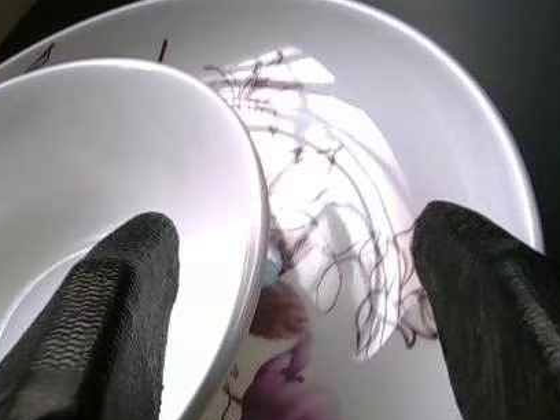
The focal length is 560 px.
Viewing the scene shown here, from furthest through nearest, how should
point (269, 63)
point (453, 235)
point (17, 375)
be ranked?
1. point (269, 63)
2. point (453, 235)
3. point (17, 375)

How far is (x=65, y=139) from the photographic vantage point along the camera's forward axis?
0.543ft

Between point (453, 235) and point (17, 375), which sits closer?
point (17, 375)

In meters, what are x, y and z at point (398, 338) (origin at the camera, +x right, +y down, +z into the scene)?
(0.026, 0.029, 0.127)

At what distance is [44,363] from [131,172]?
10.9 centimetres

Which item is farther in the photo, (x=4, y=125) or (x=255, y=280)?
(x=4, y=125)

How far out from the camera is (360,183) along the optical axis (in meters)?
0.15

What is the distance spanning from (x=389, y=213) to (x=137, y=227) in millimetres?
74

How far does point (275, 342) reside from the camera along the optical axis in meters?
0.14

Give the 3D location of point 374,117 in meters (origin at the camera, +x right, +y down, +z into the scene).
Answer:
(0.027, -0.026, 0.159)

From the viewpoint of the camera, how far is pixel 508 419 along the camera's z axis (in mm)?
73

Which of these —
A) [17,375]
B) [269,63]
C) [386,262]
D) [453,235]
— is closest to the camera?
[17,375]

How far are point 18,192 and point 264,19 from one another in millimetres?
97

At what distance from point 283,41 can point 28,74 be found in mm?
79

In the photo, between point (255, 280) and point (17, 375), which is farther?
point (255, 280)

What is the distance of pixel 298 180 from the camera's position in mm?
161

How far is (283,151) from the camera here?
0.17 metres

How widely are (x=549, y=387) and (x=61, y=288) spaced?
0.197 ft

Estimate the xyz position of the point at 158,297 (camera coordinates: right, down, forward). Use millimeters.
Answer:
(-19, 13, 86)

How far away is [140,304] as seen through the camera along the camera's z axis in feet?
0.24

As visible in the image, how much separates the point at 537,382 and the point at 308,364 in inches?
2.95

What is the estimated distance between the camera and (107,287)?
7.2 centimetres

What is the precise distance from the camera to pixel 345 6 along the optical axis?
0.16 m
